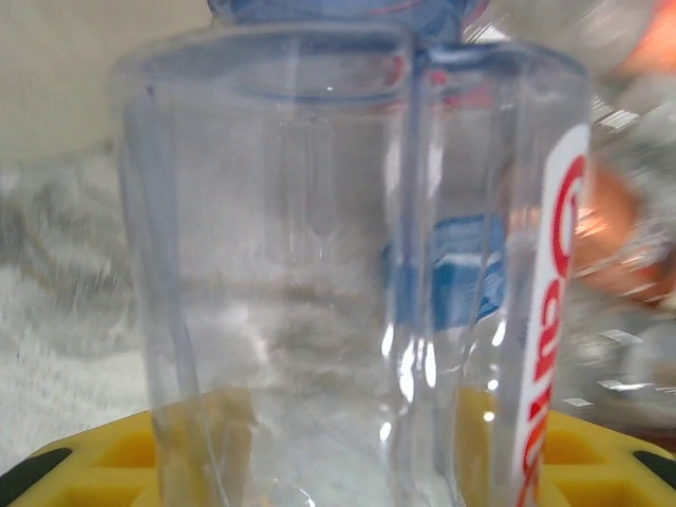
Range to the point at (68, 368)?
21.5 cm
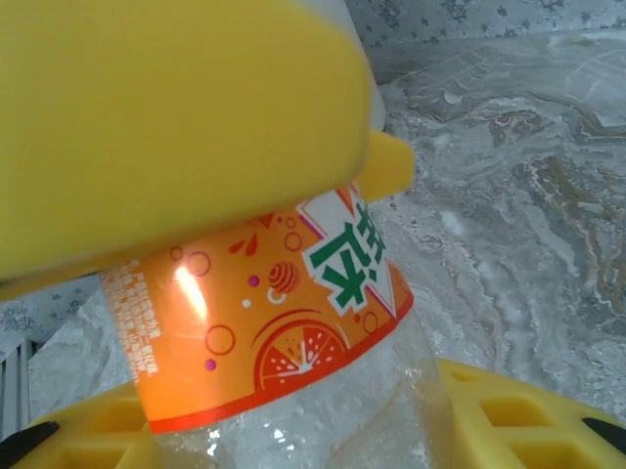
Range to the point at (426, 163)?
38.3 cm
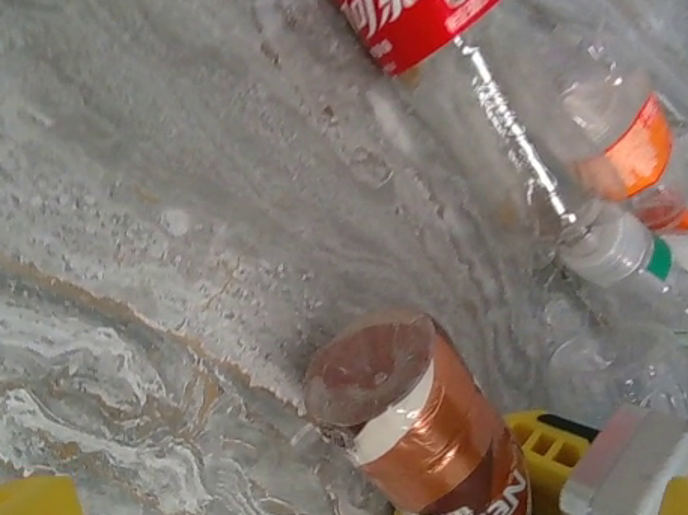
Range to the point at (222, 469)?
21.2 cm
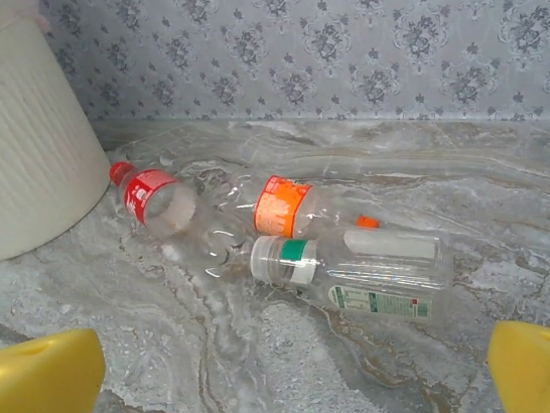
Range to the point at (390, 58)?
48.6 cm
